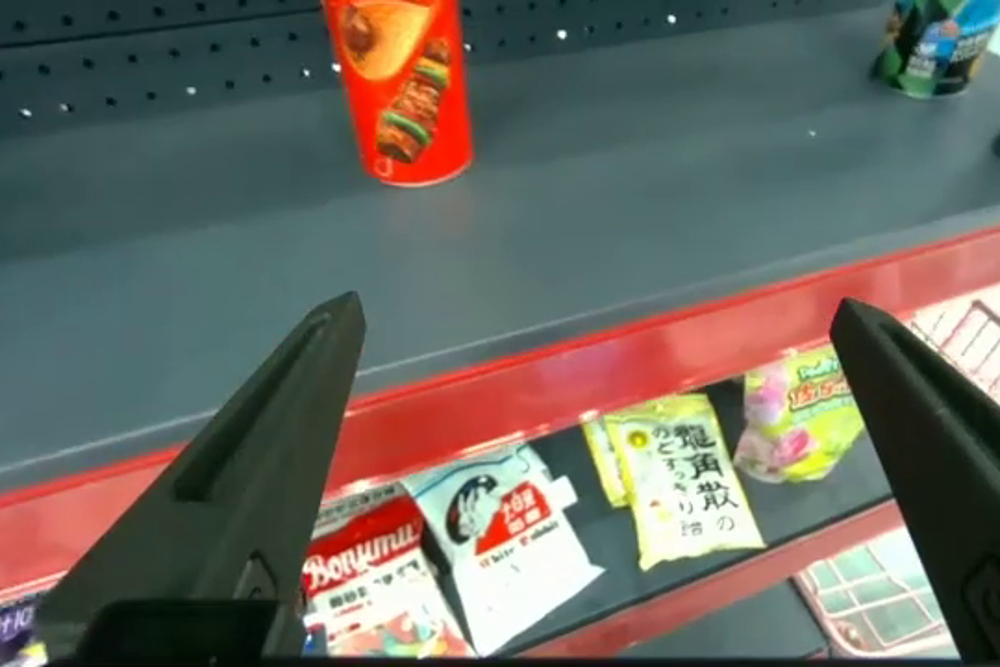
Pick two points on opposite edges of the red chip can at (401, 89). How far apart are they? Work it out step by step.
Real size: about 6.3 cm
Opposite edges: (346, 95), (466, 84)
Apparent size = sqrt((466 - 346)^2 + (95 - 84)^2) = 121 px
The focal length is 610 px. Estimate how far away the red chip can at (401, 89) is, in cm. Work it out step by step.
Distance from the camera = focal length * real size / apparent size = 610 * 6.3 / 121 = 31.8 cm
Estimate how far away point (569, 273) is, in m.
0.29
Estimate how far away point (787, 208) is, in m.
0.33
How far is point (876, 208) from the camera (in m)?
0.33
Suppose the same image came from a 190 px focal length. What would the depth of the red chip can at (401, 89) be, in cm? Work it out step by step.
Distance from the camera = focal length * real size / apparent size = 190 * 6.3 / 121 = 9.9 cm
